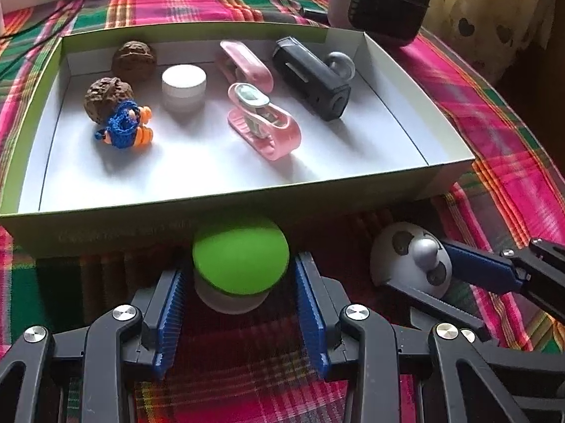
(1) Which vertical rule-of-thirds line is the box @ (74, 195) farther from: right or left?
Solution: right
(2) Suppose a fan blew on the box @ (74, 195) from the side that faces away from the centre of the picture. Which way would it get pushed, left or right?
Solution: right
